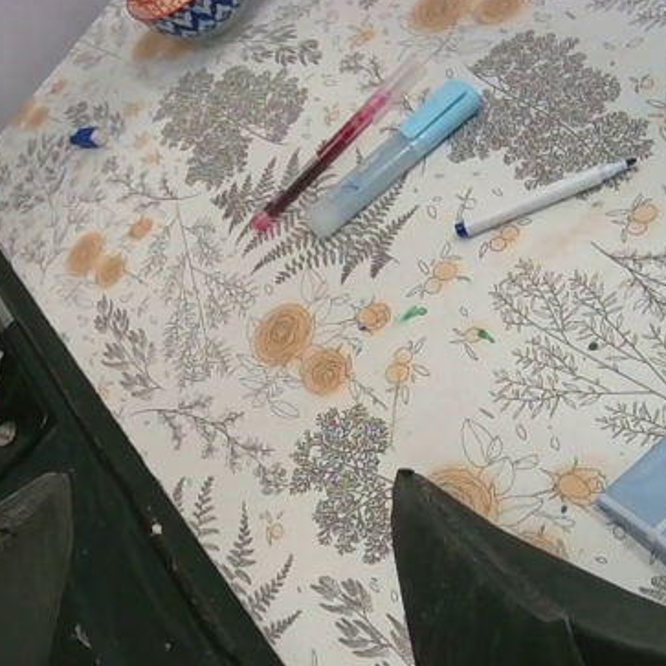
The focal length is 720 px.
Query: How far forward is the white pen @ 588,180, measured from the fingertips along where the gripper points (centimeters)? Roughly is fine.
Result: 22
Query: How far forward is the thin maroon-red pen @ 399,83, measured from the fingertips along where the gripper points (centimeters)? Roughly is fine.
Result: 36
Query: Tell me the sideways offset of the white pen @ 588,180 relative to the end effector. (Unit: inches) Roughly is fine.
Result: 7 right
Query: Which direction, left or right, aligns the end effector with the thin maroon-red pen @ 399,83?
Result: right
